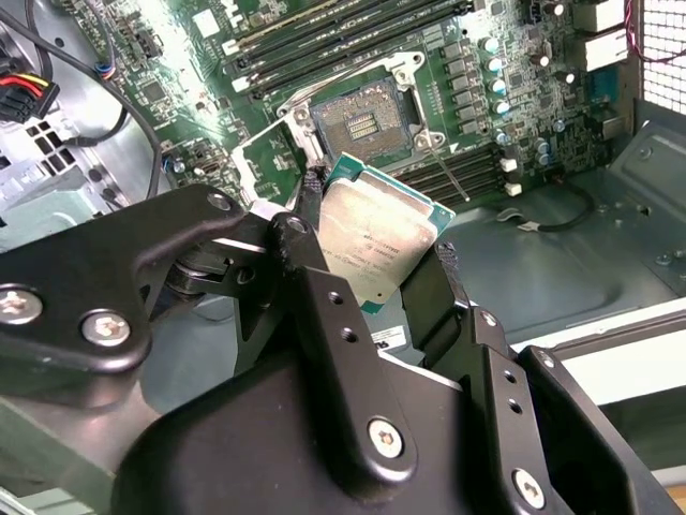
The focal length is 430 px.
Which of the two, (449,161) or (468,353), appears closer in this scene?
(468,353)

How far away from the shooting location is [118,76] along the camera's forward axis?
0.28 m

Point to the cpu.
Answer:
(376,231)

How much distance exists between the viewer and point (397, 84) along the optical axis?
27.7 cm

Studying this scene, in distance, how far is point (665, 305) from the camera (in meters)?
0.19

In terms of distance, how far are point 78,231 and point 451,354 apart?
0.09m

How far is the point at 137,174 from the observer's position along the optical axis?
32.6 centimetres

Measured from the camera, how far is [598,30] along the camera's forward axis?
23.8 centimetres

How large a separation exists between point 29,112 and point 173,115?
8.1 centimetres

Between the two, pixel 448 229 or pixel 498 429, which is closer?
pixel 498 429

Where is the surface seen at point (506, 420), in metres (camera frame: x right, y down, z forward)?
(0.032, 0.032, 0.082)

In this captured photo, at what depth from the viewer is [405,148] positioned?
0.30 metres

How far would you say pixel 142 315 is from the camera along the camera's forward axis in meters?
0.07

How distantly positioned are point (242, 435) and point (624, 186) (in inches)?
10.60

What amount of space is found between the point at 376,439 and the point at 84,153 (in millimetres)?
335

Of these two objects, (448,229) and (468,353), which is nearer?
(468,353)

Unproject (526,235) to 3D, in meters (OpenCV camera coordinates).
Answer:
(0.126, -0.014, 0.288)

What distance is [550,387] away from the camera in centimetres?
10.4
